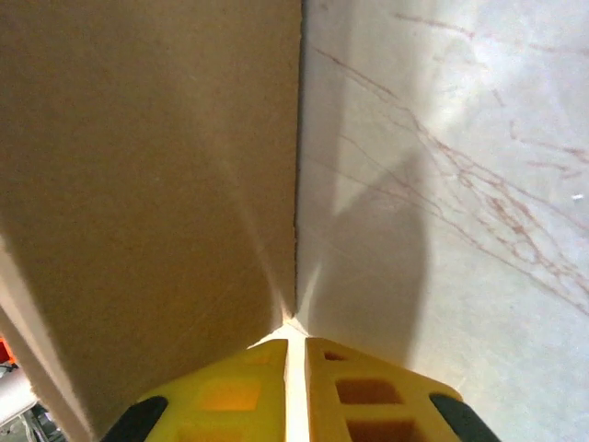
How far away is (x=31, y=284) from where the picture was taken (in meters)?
0.046

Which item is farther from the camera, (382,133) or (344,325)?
(344,325)

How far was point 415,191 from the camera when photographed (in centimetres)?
6.2

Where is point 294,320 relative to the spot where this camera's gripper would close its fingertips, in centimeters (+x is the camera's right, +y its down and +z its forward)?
(0.0, -0.8, 0.6)

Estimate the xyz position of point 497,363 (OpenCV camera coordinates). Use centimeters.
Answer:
(3.7, 2.5, 6.4)

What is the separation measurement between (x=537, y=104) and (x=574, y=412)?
0.049 metres

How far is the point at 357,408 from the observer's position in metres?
0.060

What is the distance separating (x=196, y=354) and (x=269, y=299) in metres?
0.020

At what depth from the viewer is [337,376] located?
2.77 inches

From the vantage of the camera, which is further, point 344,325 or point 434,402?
point 344,325

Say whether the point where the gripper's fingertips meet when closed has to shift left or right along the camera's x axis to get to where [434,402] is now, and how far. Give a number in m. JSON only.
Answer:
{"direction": "right", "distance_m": 0.023}

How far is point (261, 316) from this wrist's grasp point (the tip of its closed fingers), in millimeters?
19

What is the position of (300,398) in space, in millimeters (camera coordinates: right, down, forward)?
(3, 55, 112)

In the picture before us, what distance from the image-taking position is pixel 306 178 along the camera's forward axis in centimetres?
7.7

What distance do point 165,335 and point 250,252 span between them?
0.022 meters

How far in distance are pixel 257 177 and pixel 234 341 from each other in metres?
0.036

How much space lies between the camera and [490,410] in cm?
6.8

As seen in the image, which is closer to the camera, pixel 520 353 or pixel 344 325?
pixel 520 353

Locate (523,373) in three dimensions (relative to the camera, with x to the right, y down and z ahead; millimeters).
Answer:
(40, 26, 61)

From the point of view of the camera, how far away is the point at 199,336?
69 millimetres

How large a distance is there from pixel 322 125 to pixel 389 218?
2.2 centimetres

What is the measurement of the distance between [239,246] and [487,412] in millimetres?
57

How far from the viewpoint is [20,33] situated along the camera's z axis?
3.8 cm

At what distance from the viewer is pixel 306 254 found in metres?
0.086
